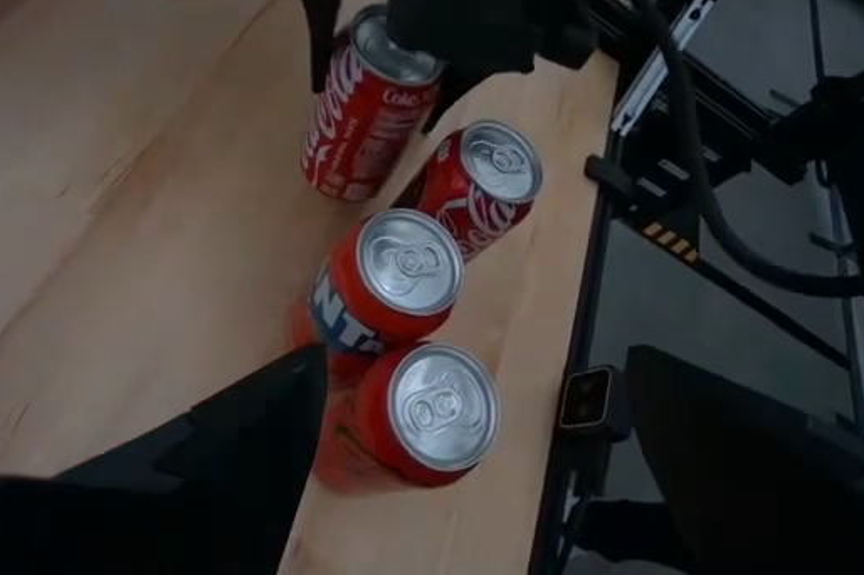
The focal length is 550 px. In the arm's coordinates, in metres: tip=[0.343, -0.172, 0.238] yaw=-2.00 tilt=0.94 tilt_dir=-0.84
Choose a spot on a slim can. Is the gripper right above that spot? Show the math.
Slim can: pixel (473, 189)
Where the gripper would land: (245, 493)
Offset right in the image ≈ 0.073 m
Offset up in the image ≈ 0.145 m
Image right, in the arm's axes = (cos(yaw), sin(yaw)) = (cos(-2.00), sin(-2.00)) = (-0.416, -0.909)
Image up, in the arm's axes = (-sin(yaw), cos(yaw)) = (0.909, -0.416)
Move = offset right * image right + offset up * image up = 0.073 * (-0.416, -0.909) + 0.145 * (0.909, -0.416) = (0.101, -0.127) m
Target = tip + move = (0.343, -0.172) + (0.101, -0.127) = (0.444, -0.299) m
Distance to move = sqrt(0.101^2 + (-0.127)^2) = 0.162 m
Lined up (within 0.02 m)? 0.162 >= 0.02, so no
